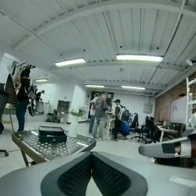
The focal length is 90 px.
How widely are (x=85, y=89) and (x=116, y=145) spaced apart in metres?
4.19

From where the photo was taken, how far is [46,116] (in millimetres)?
4240

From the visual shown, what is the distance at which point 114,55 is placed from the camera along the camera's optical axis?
285.5 cm

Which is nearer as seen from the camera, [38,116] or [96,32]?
[96,32]

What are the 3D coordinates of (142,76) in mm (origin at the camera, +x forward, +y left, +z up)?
(3909, -2072, 1052)

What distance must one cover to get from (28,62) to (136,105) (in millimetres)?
6001

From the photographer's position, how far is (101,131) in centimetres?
291.1

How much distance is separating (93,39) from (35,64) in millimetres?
3000

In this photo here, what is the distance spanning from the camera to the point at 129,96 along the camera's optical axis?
5.19m

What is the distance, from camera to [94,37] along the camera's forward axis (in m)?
2.20

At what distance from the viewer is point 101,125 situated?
115.73 inches

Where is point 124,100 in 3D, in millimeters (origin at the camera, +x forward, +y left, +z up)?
(5181, -1584, -102)

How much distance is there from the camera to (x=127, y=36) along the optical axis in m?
1.99

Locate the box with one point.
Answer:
(52, 134)

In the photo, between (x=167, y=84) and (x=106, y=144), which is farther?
(x=167, y=84)

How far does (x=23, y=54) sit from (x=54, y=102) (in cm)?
308.5

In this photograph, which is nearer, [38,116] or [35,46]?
[35,46]

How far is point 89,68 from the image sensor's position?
159.96 inches
